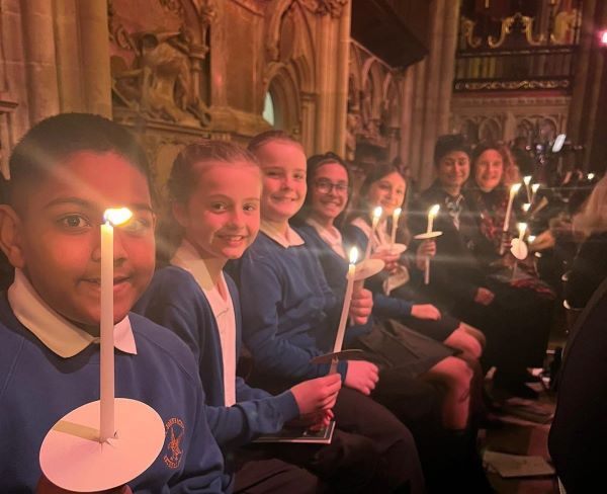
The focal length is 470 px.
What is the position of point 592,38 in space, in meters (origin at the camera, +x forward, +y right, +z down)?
(11.62, 7.10, -5.11)

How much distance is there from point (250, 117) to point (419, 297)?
8.06 feet

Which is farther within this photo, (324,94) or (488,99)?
(488,99)

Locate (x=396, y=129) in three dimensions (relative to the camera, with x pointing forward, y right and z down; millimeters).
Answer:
(10648, 2085, -2654)

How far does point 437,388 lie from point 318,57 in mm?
4209

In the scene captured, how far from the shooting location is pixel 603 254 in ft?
7.73

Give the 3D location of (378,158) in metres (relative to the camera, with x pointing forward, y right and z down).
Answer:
(6.60, 1.05, -1.24)

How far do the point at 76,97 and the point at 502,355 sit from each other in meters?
3.14

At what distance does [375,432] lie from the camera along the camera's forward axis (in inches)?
66.0

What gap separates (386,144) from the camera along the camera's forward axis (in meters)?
10.2

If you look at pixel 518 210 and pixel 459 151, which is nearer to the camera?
pixel 459 151

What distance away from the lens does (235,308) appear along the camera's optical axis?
1.31 meters

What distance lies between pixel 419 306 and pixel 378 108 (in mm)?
7728

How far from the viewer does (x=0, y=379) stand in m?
0.75

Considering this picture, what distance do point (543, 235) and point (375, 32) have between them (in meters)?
5.33

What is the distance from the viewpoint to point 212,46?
3.83 m

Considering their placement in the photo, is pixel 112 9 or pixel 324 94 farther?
pixel 324 94

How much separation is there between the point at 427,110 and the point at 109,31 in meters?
9.76

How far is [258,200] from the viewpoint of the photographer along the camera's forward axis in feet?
4.09

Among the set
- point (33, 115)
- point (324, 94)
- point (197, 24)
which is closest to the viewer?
point (33, 115)

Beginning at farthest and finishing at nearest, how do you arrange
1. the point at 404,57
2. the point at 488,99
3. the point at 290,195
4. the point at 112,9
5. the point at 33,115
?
the point at 488,99 → the point at 404,57 → the point at 112,9 → the point at 33,115 → the point at 290,195

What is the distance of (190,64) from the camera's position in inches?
144

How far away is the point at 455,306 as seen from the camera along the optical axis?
292cm
